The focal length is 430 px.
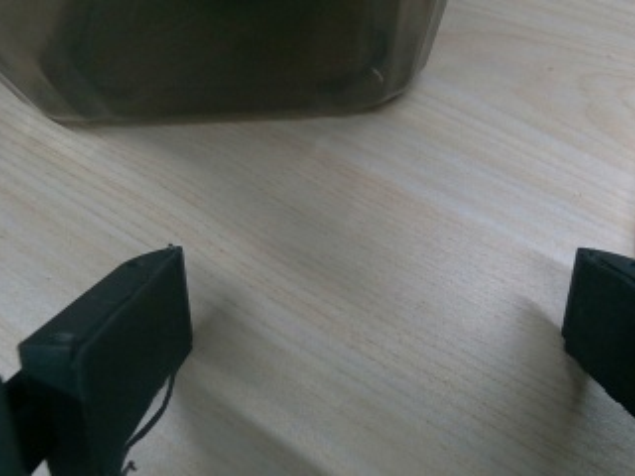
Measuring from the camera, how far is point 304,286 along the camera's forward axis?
10.8 cm

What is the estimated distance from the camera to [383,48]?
0.364 feet

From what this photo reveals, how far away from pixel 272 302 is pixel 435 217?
0.05 meters

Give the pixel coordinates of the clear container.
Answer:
(217,60)

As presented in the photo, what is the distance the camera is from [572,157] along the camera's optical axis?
0.12 meters

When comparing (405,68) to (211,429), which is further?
(405,68)

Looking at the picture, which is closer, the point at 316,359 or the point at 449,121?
the point at 316,359

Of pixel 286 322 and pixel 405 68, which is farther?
pixel 405 68

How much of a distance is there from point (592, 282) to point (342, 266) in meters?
0.06

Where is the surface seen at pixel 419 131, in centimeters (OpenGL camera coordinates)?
(3.1, 3.2, -13.0)

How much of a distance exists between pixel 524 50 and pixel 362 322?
0.365ft

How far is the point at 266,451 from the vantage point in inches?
3.58

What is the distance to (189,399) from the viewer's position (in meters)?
0.10

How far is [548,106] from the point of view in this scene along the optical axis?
13.2cm

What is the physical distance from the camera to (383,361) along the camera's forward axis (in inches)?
3.88

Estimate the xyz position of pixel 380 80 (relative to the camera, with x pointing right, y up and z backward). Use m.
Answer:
(0.018, 0.045, -0.121)

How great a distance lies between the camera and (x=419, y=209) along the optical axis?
0.12 m
